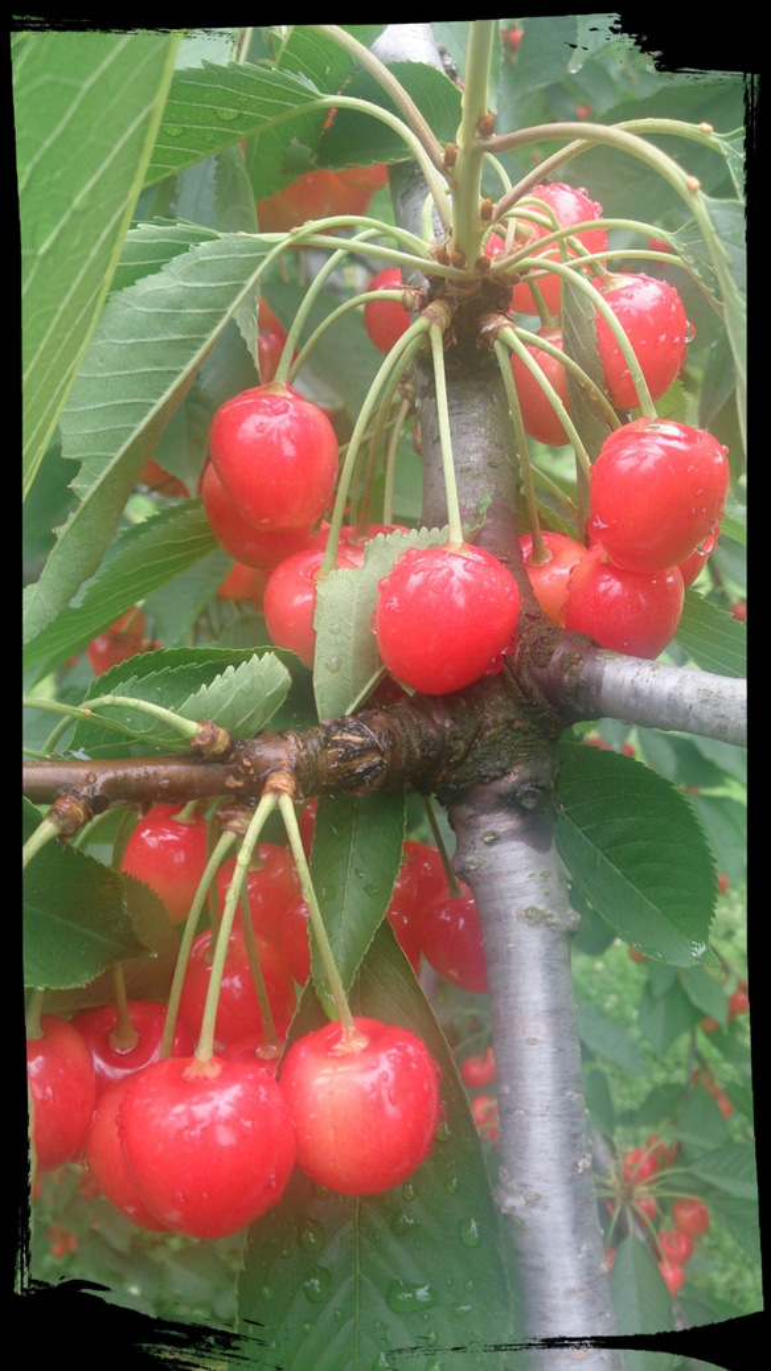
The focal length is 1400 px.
the spot at (173, 727) depth estimate (inches) = 8.0
the green cherry stem seen at (226, 926) depth estimate (inches) = 7.6
the red cherry seen at (208, 1142) depth estimate (inches) = 7.1
